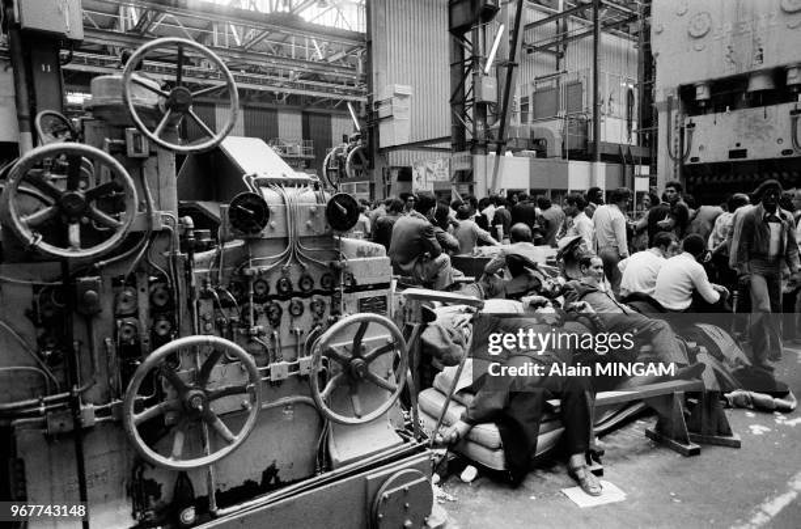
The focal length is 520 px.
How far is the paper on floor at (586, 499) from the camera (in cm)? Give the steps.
Opposite edges: (561, 490), (626, 495)
Actual span ≈ 36.0 cm
Span in pixels = √((626 − 561)² + (495 − 490)²) = 65 px
Distance from the camera = focal length × actual span / span in pixels = 520 × 36.0 / 65 = 288.0 cm
